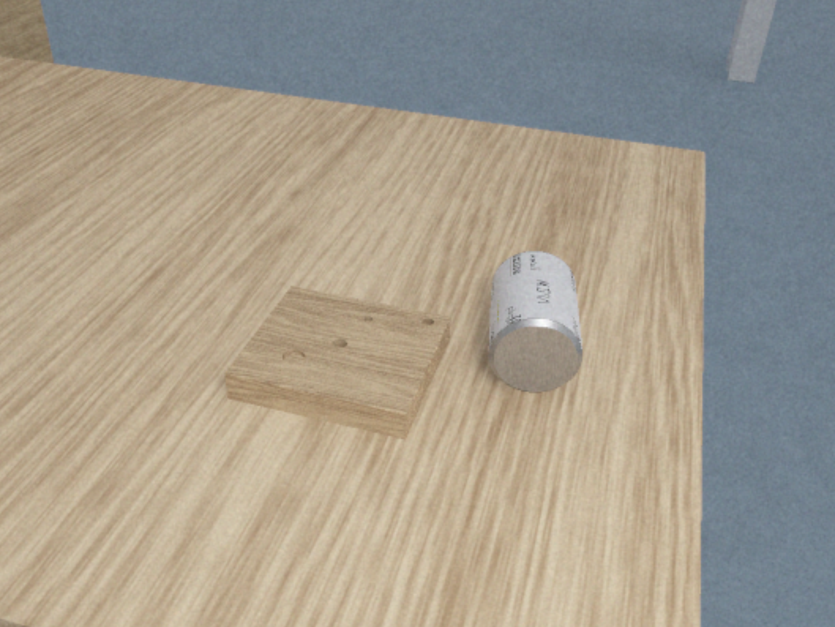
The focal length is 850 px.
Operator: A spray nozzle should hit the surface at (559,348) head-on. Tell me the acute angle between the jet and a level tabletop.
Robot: 0°
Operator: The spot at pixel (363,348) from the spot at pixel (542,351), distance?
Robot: 14.4 cm
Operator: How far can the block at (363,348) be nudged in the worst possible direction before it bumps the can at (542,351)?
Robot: 3.4 cm
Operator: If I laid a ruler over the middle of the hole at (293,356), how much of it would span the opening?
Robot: 1.9 cm
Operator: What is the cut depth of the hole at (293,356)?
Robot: 0.5 cm
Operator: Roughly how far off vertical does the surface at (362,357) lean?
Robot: 90°
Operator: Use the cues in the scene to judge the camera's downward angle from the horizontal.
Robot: 35°
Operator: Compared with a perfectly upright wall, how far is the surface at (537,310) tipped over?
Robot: 86°
